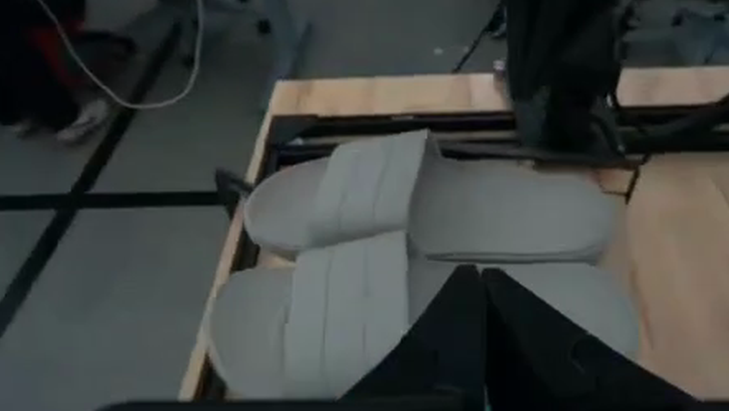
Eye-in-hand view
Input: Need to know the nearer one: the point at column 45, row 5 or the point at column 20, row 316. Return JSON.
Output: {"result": "point at column 20, row 316"}
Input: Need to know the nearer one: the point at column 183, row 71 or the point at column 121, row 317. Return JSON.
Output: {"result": "point at column 121, row 317"}
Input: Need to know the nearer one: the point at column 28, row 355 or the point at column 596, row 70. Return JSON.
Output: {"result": "point at column 596, row 70"}
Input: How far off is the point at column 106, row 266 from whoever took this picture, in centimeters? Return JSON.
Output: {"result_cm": 174}
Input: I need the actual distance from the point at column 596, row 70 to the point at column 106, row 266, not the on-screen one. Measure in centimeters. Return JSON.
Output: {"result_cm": 172}
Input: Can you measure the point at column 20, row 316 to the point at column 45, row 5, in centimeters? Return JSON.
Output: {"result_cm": 125}
